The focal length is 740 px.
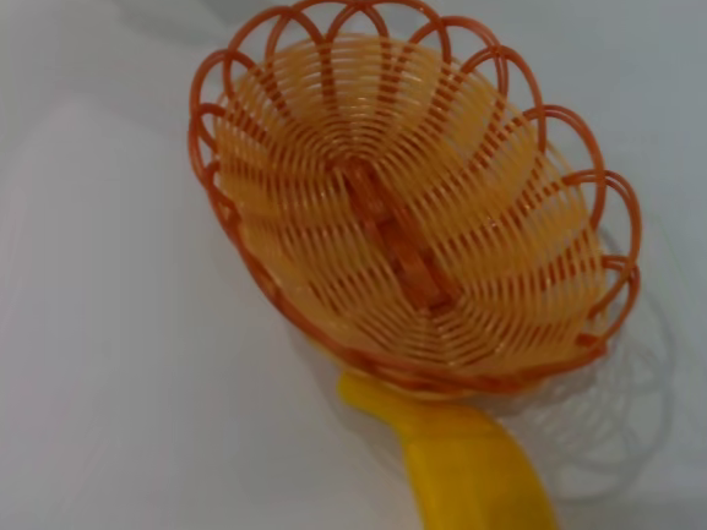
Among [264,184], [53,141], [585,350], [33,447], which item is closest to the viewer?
[585,350]

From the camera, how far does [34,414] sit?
0.245 m

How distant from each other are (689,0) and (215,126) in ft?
0.784

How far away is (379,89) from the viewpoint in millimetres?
303

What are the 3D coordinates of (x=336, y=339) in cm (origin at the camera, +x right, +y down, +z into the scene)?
(-0.5, 2.2, 21.4)

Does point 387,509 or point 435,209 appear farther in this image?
point 435,209

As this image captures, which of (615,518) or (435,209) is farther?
(435,209)

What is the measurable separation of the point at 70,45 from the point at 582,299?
0.266 metres

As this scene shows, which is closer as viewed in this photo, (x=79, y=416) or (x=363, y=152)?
(x=79, y=416)

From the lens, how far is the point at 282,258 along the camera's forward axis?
255mm

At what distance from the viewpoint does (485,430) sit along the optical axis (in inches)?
8.14

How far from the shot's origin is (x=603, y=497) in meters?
0.222

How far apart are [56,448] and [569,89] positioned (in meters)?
0.247

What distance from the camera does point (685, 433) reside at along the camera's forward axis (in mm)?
233

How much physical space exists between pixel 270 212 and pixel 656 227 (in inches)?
5.67

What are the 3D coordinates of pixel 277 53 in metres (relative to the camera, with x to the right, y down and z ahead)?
(-0.030, -0.084, 0.294)

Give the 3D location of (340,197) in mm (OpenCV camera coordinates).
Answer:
(-5, -26, 285)

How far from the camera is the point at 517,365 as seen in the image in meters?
0.229

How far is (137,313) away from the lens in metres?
0.266

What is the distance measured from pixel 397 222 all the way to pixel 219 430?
9.9 cm

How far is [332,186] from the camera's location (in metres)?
0.287

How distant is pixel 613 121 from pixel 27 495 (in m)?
0.260

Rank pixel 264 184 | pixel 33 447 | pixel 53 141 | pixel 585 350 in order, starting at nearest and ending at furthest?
pixel 585 350 → pixel 33 447 → pixel 264 184 → pixel 53 141
